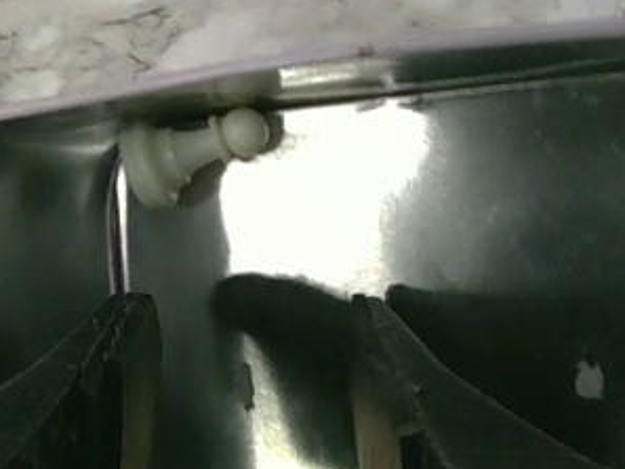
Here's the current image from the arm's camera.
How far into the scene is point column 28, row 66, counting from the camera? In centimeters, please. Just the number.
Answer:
17.9
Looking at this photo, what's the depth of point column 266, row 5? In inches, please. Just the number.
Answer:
6.3
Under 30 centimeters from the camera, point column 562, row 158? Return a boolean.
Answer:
true
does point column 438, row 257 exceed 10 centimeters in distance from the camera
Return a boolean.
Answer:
true
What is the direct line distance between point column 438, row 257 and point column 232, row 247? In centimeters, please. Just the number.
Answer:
3.7
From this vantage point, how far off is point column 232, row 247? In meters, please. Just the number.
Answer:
0.163
